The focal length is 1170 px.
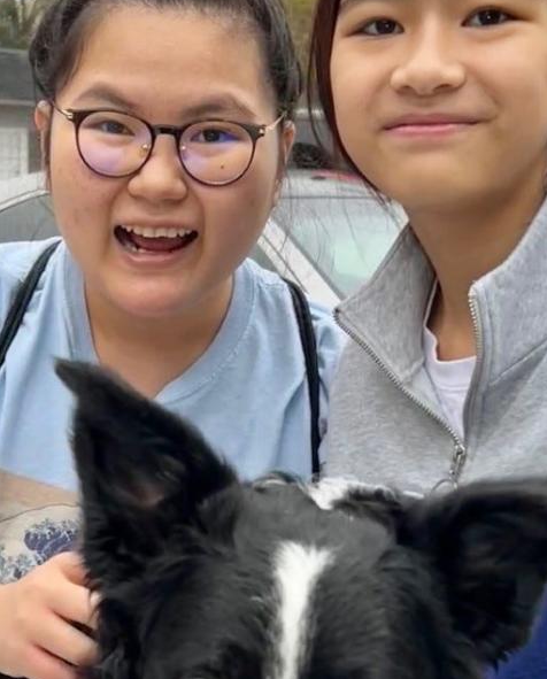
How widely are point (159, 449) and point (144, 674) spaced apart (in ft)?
0.90

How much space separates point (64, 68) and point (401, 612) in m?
1.07

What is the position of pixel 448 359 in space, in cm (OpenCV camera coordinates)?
(25, 3, 170)

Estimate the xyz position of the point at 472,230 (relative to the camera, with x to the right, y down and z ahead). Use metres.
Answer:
(0.28, -0.15, 1.66)

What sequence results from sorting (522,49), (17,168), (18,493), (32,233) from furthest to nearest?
1. (17,168)
2. (32,233)
3. (18,493)
4. (522,49)

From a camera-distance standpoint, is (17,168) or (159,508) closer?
(159,508)

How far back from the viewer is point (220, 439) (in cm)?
190

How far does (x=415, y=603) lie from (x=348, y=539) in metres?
0.11

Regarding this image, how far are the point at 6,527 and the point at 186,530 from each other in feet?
1.67

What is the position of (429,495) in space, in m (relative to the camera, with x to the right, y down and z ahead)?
(0.20, 0.20, 1.48)

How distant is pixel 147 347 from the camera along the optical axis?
1943 mm

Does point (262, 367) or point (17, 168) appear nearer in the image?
point (262, 367)

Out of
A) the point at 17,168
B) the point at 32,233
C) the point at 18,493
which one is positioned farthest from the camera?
the point at 17,168

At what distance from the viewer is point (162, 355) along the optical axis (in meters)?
1.95

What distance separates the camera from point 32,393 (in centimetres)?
184

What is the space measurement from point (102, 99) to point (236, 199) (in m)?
0.25

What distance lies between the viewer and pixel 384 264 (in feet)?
5.96

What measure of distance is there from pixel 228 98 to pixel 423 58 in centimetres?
41

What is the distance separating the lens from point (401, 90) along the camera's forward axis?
5.07 ft

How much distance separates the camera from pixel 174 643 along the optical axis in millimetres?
1336

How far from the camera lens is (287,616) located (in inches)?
50.4

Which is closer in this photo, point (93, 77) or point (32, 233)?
point (93, 77)

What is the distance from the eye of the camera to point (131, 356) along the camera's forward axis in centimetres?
194
